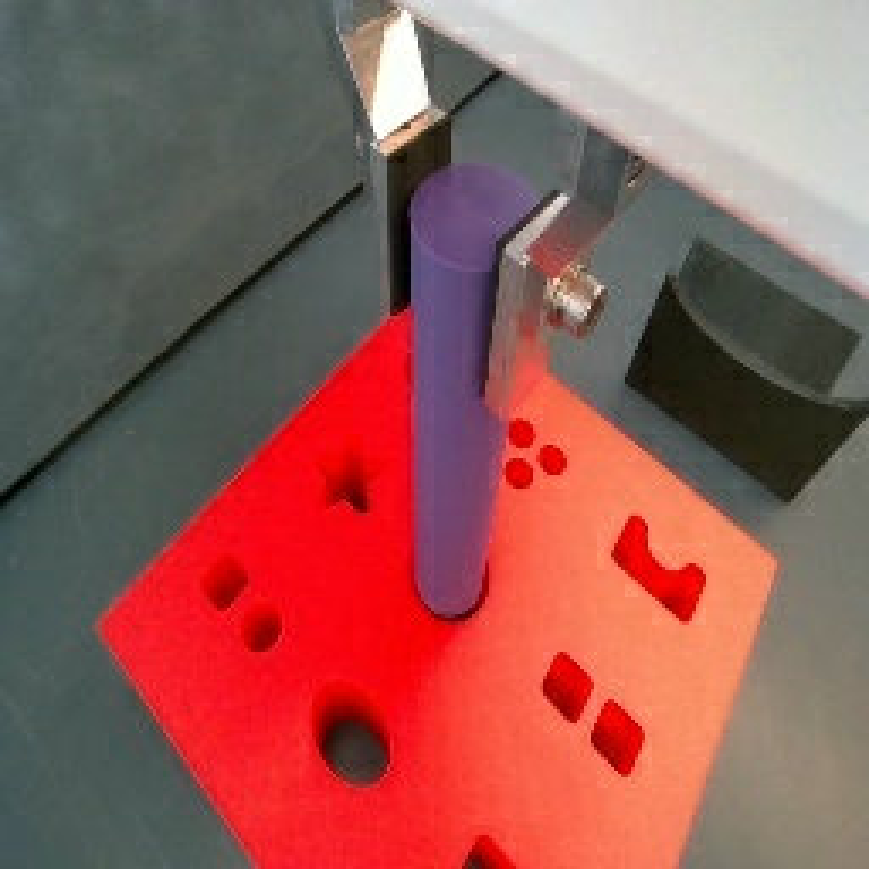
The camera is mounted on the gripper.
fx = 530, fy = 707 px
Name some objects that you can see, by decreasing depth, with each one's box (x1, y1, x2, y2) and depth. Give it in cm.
1. black curved block: [625, 241, 869, 499]; 31.1 cm
2. red board with holes: [102, 319, 774, 869]; 23.1 cm

